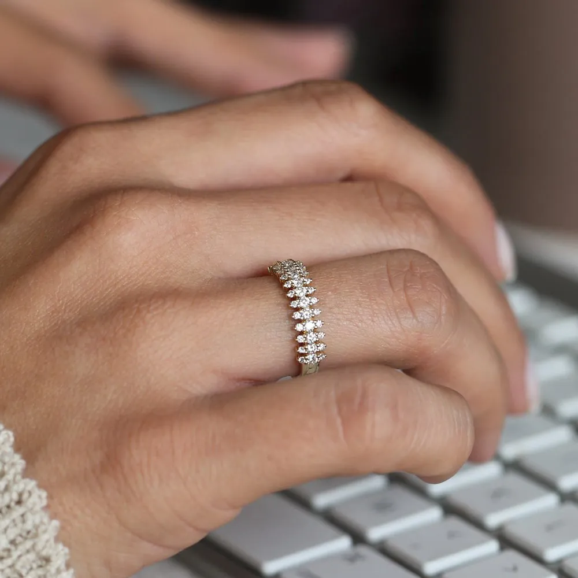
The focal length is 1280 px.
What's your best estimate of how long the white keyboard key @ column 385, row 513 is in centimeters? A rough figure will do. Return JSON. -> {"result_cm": 2}
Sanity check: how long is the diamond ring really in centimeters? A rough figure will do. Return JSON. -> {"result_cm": 2}
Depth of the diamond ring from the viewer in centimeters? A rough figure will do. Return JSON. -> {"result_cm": 20}
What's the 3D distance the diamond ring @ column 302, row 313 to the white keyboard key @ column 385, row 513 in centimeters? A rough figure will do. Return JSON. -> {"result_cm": 4}
